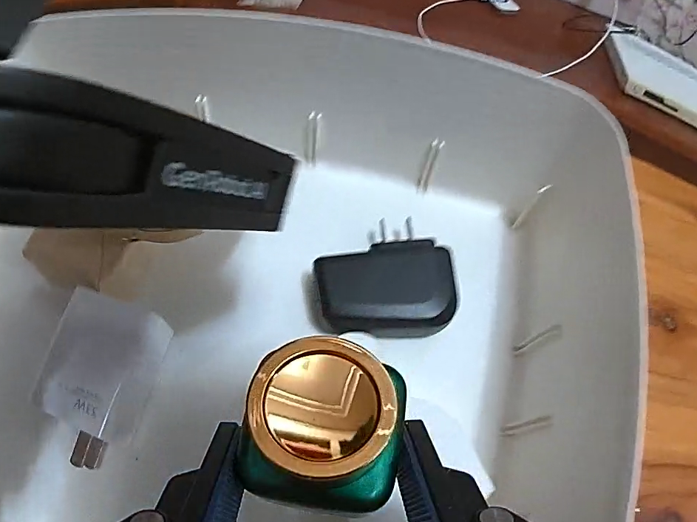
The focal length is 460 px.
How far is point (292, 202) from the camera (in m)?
0.218
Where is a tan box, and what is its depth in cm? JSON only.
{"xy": [109, 257], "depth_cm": 18.1}
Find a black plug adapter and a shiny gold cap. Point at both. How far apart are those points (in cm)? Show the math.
Black plug adapter: at (386, 290), depth ≈ 17.9 cm
Shiny gold cap: at (324, 408), depth ≈ 9.2 cm
Difference across the image ≈ 3.9 cm
Depth difference = 17.9 − 9.2 = 8.7 cm
Distance = √(difference across the image² + depth difference²) = √(3.9² + 8.7²) = 9.5 cm
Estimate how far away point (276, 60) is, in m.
0.173
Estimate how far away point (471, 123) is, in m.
0.177
